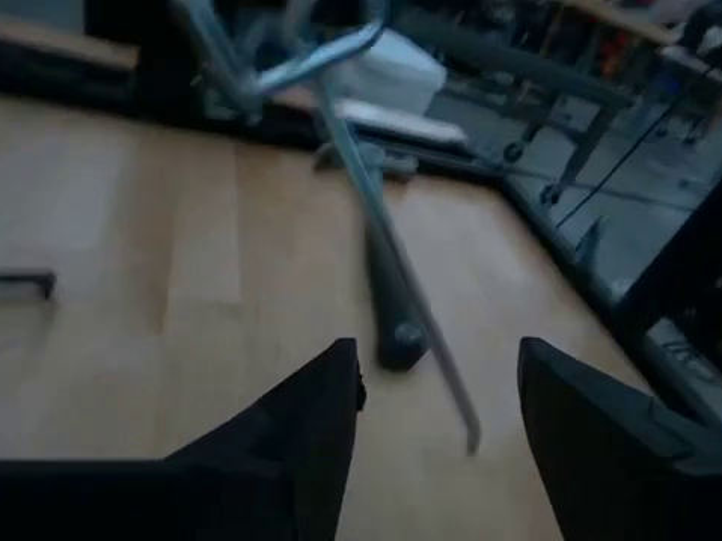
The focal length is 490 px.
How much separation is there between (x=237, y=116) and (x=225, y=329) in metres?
0.267

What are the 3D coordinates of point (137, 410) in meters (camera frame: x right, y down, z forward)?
(-0.103, 0.065, 0.231)

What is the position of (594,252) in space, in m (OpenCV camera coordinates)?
(0.224, -0.017, 0.455)

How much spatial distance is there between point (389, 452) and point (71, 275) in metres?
0.203

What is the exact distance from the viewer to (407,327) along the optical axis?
299mm

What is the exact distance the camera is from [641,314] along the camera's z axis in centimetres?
39.7

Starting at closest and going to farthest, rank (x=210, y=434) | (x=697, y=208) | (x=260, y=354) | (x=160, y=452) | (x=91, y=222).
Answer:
(x=210, y=434)
(x=160, y=452)
(x=260, y=354)
(x=91, y=222)
(x=697, y=208)

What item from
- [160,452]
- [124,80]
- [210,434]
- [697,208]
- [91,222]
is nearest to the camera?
[210,434]

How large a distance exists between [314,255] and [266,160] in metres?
0.140

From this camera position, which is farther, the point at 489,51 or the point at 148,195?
the point at 489,51

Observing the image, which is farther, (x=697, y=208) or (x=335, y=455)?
(x=697, y=208)

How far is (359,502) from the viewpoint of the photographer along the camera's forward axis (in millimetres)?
226

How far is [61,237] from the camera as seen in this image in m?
0.304

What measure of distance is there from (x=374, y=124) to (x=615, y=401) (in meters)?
0.535

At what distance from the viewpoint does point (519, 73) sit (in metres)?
2.419

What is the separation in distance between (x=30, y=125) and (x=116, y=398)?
10.64 inches

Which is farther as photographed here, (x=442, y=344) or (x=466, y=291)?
(x=466, y=291)

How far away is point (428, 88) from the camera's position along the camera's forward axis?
1878 millimetres

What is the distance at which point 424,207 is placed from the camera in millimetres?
484

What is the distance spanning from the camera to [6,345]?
0.237 m

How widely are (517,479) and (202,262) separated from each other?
0.761 ft

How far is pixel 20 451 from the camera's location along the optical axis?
202mm

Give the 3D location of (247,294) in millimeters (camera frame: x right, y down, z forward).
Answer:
(-71, 15, 312)
